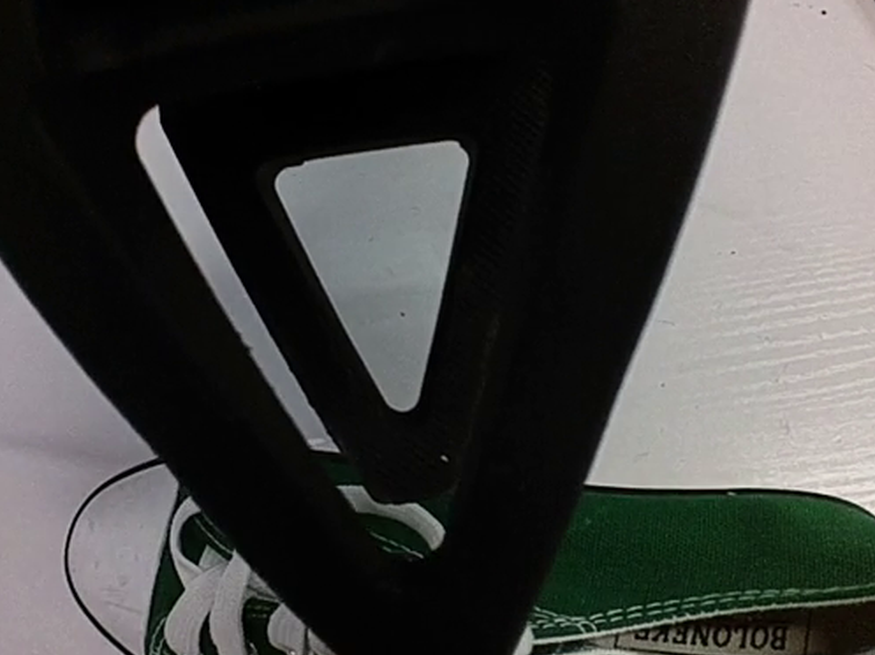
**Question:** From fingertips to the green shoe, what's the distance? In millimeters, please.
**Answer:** 69 mm from the fingertips.

